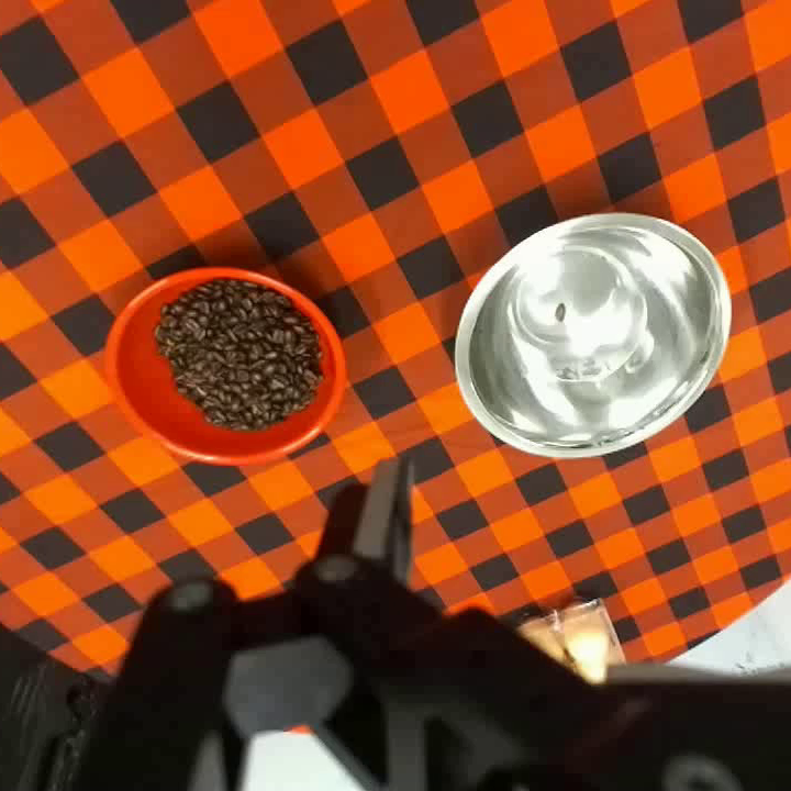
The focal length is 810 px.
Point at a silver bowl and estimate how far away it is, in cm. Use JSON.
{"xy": [593, 338], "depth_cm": 64.2}
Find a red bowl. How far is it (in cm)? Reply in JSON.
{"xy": [146, 381], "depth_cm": 58.1}
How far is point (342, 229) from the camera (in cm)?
57.1
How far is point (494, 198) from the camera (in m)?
0.575
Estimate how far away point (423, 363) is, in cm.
64.2
